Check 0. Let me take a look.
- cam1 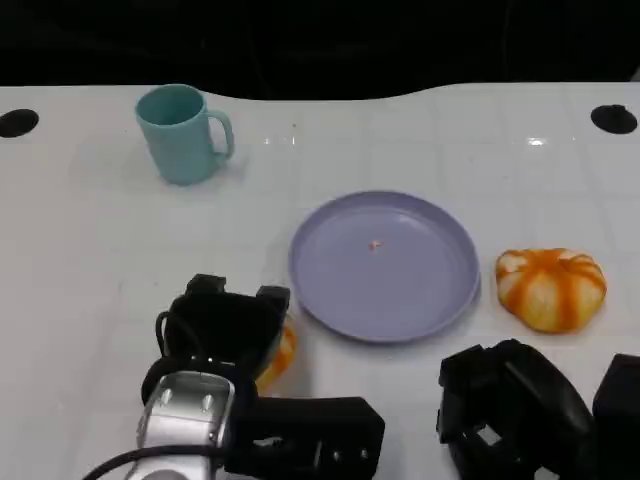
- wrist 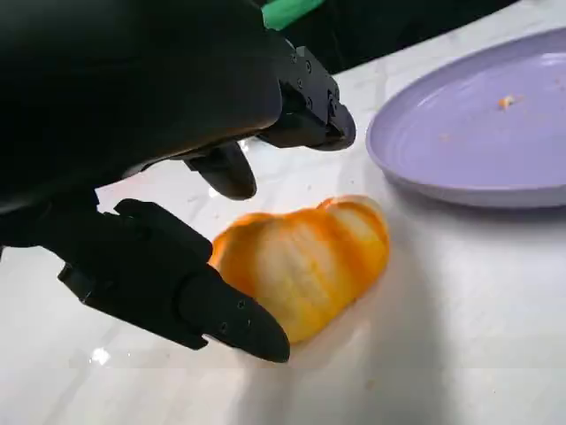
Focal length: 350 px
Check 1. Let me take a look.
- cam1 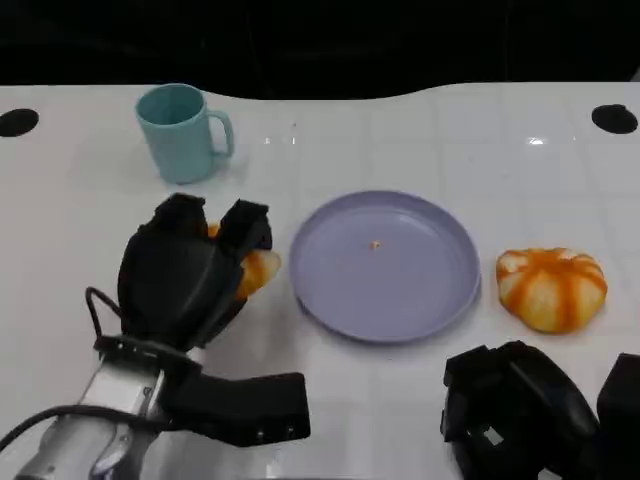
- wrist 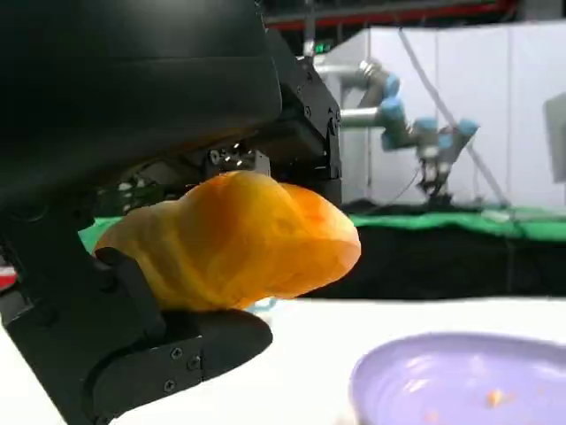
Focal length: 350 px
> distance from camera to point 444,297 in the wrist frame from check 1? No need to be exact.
Looks like 74 cm.
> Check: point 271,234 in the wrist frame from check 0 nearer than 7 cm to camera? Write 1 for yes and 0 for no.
0
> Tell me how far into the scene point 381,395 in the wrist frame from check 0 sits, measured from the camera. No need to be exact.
Close to 13 cm.
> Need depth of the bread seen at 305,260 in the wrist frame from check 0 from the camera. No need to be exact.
Approximately 15 cm.
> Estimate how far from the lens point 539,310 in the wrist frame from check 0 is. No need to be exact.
Somewhere near 13 cm.
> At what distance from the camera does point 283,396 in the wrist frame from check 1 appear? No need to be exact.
Depth: 25 cm.
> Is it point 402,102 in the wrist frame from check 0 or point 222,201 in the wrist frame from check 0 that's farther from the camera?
That would be point 222,201 in the wrist frame from check 0.
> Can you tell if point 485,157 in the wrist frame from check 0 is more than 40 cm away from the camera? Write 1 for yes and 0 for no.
0
